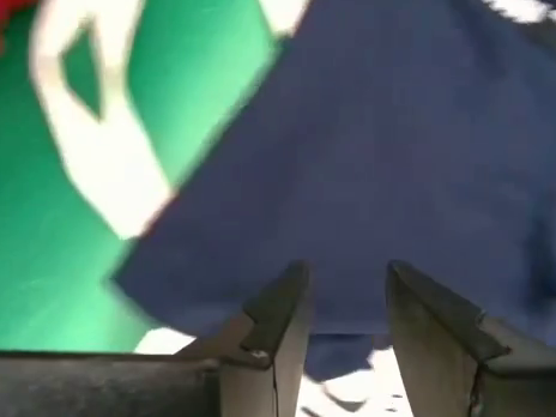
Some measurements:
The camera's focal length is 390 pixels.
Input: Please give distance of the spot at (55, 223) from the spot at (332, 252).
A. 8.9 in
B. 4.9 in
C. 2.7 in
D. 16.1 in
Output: B.
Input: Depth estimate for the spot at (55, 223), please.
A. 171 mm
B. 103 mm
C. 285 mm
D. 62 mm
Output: A.
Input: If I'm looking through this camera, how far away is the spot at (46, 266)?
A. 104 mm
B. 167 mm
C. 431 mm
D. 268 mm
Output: B.
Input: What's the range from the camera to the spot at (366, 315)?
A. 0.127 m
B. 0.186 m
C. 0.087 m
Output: B.
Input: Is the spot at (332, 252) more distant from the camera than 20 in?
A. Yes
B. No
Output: B.
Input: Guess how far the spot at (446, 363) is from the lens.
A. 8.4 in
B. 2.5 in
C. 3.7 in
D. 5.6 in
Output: B.
